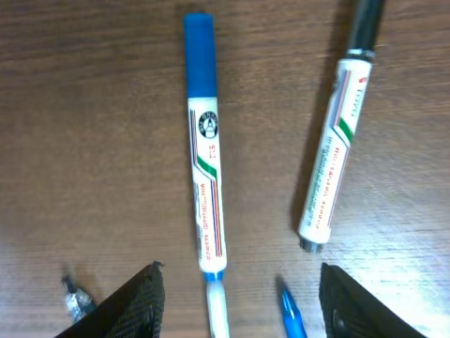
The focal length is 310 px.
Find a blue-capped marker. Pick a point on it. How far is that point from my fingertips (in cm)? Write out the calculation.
Where the fingertips would meet: pixel (243, 279), depth ~ 9.5 cm
Blue-capped marker: pixel (204, 141), depth ~ 15.3 cm
Forward = object depth - fingertip depth = 15.3 - 9.5 = 5.8 cm
Right of the fingertips ~ -1.9 cm
Down from the fingertips ~ -4.8 cm
Straight-line distance = sqrt(forward**2 + right**2 + down**2) = sqrt(5.8**2 + (-1.9)**2 + (-4.8)**2) = 7.8 cm
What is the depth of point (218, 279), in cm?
17.3
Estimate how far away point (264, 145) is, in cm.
16.8
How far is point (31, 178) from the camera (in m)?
0.177
